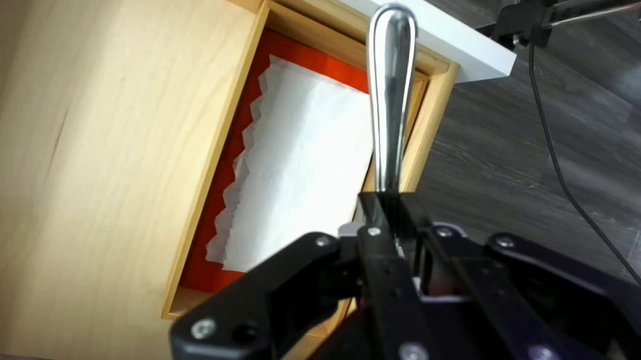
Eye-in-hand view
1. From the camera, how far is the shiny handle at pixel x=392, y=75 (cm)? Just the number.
16.3
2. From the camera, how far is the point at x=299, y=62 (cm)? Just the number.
33.0
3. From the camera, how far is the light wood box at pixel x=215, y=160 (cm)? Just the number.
27.1
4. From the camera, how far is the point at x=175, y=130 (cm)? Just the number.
32.3
